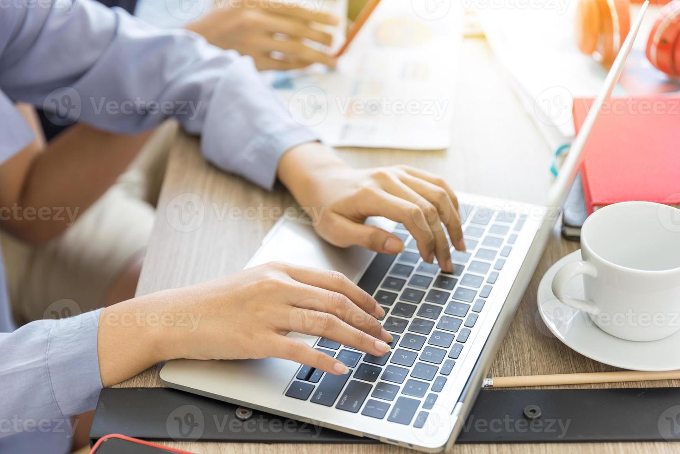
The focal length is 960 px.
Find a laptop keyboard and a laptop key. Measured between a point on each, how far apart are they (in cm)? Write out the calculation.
Laptop keyboard: at (416, 323), depth: about 71.1 cm
Laptop key: at (375, 273), depth: about 77.2 cm
Gap across the image: about 4.4 cm
Depth gap = 77.2 - 71.1 = 6.1 cm
Distance = sqrt(gap across the image^2 + depth gap^2) = sqrt(4.4^2 + 6.1^2) = 7.5 cm
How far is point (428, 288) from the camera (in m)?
0.745
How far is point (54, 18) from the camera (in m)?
0.940
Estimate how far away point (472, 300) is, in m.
0.725
